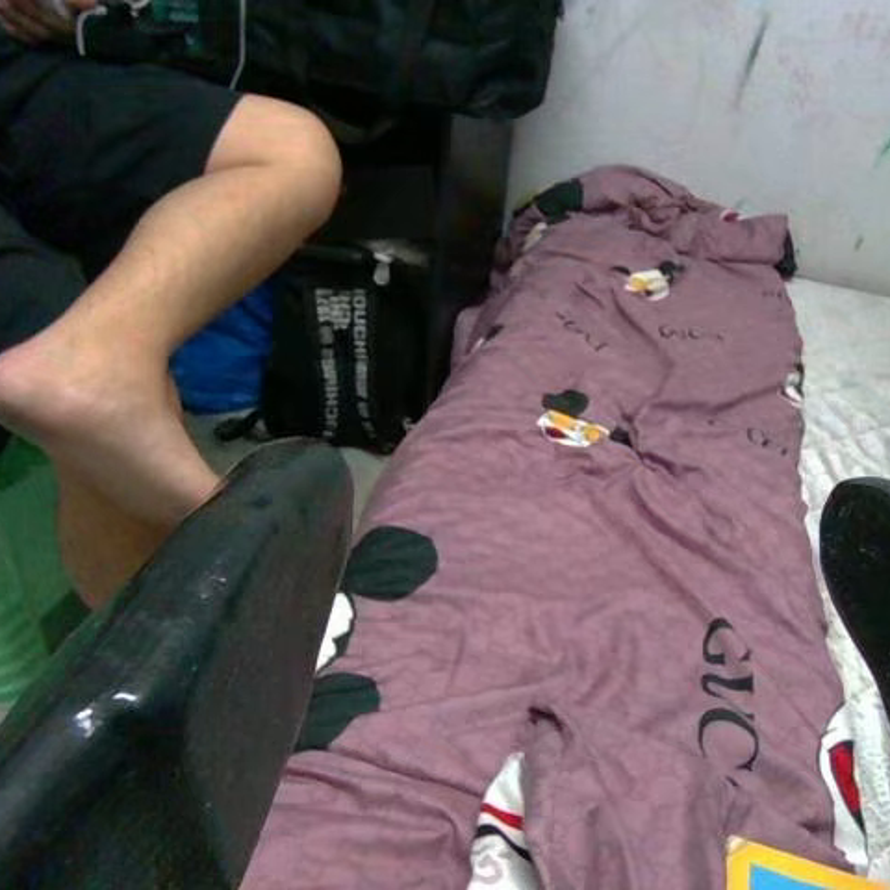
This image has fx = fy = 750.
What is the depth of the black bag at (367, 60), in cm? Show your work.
Real span: about 56.8 cm
Opposite edges: (149, 60), (549, 60)
Span in pixels = 549 - 149 = 400 px
Distance = focal length * real span / span in pixels = 750 * 56.8 / 400 = 106.5 cm
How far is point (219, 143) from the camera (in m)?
0.786
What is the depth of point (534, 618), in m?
0.581
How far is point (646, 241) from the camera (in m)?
1.275
